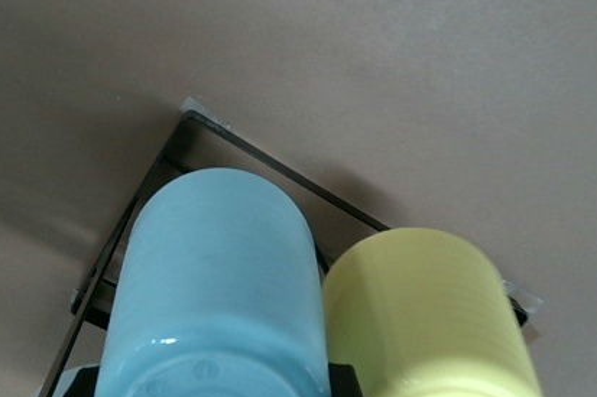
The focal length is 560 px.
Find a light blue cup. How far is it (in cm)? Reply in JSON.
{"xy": [211, 396], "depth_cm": 13.0}
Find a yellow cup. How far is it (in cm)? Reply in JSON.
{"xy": [419, 318], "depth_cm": 19.9}
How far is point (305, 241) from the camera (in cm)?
18.7
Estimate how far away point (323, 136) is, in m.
0.29
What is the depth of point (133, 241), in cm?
18.1
